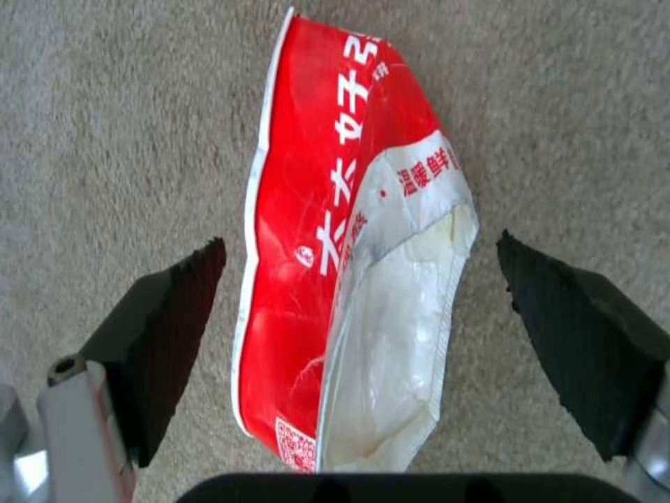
**Depth reading at the surface at [572, 30] (centimeters)? Just the number.**
12.8

**Depth reading at the flattened red-and-white snack wrapper at [349, 279] (centimeters)? Just the number.**
9.8

**Depth reading at the surface at [182, 79] (centimeters)? Just the number.**
19.3

